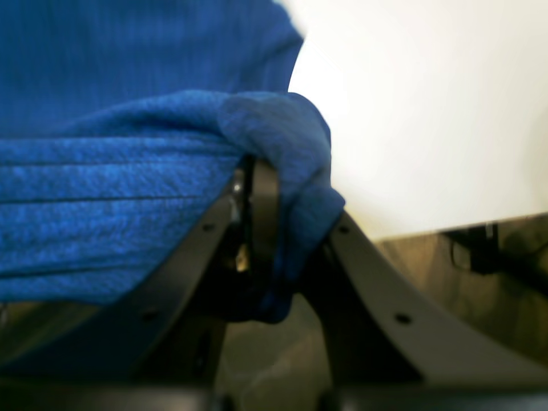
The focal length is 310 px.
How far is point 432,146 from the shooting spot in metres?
0.249

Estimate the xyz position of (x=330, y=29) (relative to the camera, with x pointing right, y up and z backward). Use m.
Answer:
(0.040, 0.125, -0.222)

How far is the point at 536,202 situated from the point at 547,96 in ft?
0.286

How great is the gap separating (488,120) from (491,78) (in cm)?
3.1

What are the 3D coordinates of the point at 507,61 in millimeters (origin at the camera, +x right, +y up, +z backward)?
(177, 109, -235)

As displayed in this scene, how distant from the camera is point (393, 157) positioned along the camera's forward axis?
9.81 inches

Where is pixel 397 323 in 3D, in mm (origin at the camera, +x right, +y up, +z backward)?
(22, -21, -56)

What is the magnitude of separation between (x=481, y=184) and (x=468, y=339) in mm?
253

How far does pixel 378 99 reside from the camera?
0.237 m

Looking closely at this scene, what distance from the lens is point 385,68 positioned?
23.1 cm

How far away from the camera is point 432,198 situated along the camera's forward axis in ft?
0.852

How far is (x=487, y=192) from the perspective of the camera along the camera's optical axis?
0.858 feet

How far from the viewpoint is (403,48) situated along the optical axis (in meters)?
0.228

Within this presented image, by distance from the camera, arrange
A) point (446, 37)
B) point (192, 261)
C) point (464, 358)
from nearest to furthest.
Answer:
1. point (464, 358)
2. point (192, 261)
3. point (446, 37)

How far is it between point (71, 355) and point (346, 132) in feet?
0.746

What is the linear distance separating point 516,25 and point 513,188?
0.125 m

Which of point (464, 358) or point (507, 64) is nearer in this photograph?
point (464, 358)

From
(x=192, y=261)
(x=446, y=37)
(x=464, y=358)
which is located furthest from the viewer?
(x=446, y=37)

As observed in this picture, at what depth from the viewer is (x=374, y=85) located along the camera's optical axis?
0.768 feet

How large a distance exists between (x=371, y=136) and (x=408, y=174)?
0.147 feet

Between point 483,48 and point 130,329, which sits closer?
point 130,329

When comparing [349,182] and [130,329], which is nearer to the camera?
[130,329]

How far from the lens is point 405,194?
25.8 cm
